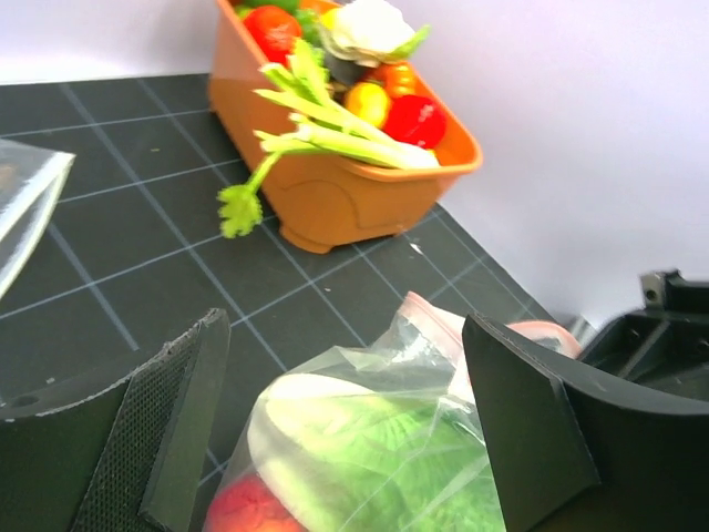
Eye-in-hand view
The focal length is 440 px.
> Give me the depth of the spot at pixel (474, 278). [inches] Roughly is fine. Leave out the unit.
28
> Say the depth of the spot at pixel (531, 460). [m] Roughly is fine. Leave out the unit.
0.09
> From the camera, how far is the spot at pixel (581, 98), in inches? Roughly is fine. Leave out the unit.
25
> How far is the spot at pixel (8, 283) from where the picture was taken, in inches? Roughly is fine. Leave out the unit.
15
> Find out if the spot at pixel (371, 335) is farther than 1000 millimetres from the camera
No.
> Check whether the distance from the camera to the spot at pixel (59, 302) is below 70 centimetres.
Yes.
